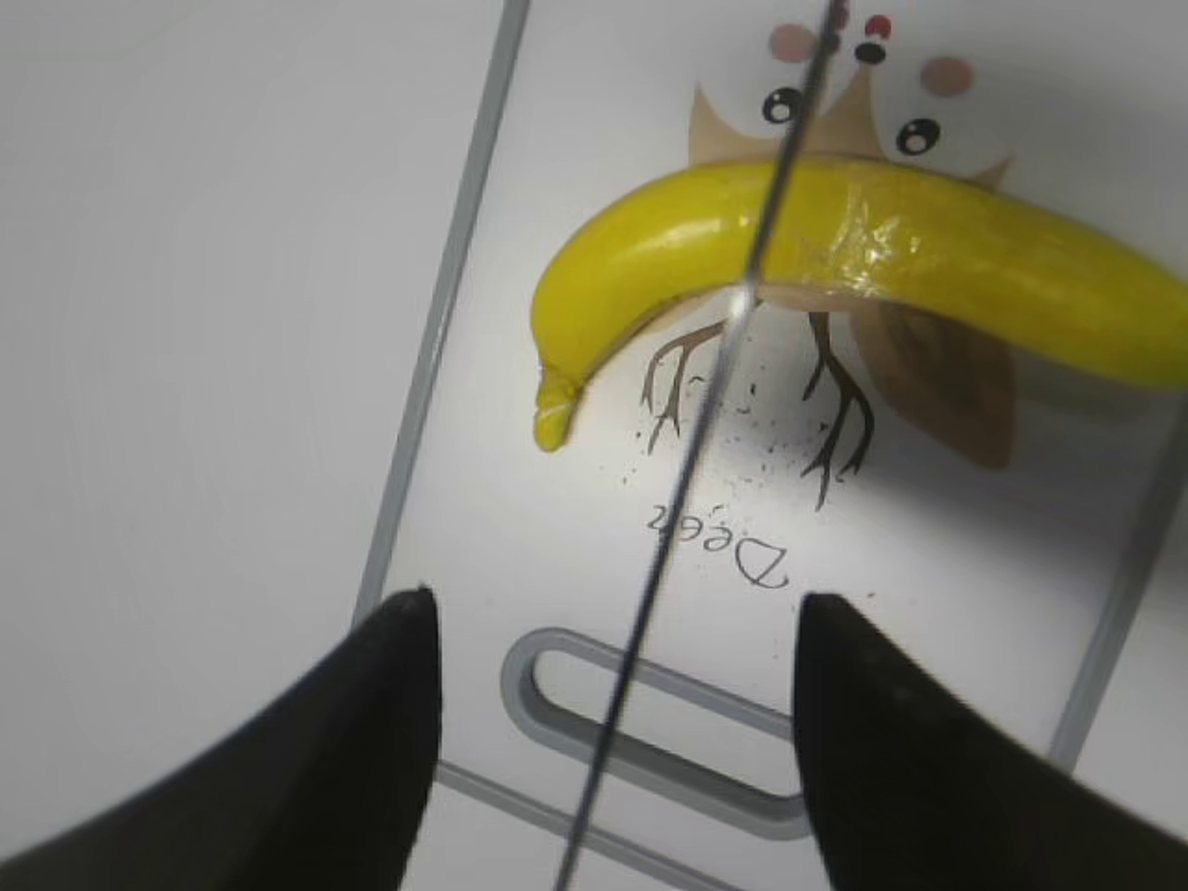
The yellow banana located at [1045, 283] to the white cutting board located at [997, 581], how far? 91 mm
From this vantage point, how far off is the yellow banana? 220 mm
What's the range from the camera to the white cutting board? 263 mm
